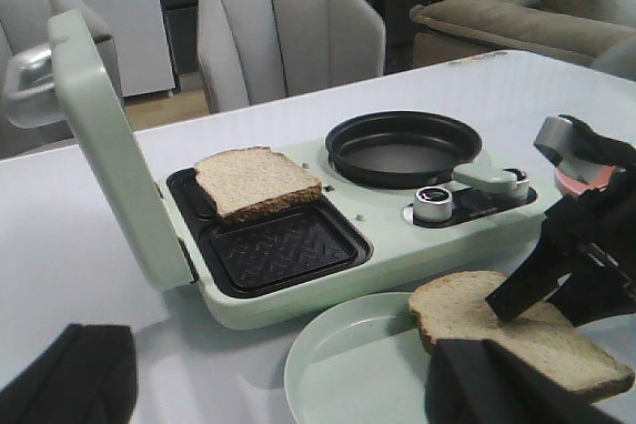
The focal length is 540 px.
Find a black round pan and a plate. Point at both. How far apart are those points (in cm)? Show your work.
Black round pan: at (390, 149), depth ≈ 63.1 cm
Plate: at (359, 361), depth ≈ 42.6 cm
Gap across the image ≈ 21.1 cm
Depth gap = 63.1 - 42.6 = 20.5 cm
Distance = √(gap across the image² + depth gap²) = √(21.1² + 20.5²) = 29.4 cm
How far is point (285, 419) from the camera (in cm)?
39.1
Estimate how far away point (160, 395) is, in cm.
41.9
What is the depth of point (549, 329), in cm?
39.5
